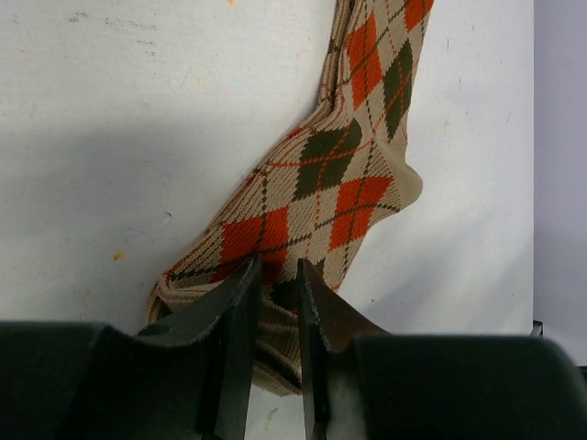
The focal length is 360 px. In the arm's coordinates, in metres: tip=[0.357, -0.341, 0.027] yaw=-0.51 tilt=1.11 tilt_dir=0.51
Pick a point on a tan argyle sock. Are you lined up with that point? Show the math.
Tan argyle sock: at (349, 174)
Where the gripper would land if lowered vertically: (268, 263)
Error right in the image ≈ 0.053 m
Error up in the image ≈ 0.042 m
Image right, in the arm's axes = (cos(yaw), sin(yaw)) = (cos(-0.51), sin(-0.51)) = (0.873, -0.488)
Image up, in the arm's axes = (-sin(yaw), cos(yaw)) = (0.488, 0.873)
Move = error right × image right + error up × image up = 0.053 × (0.873, -0.488) + 0.042 × (0.488, 0.873) = (0.067, 0.011) m
Target = tip + move = (0.357, -0.341) + (0.067, 0.011) = (0.424, -0.330) m
Length of the move = √(0.067² + 0.011²) = 0.068 m
Lined up (within 0.02 m)? 0.068 ≥ 0.02, so no
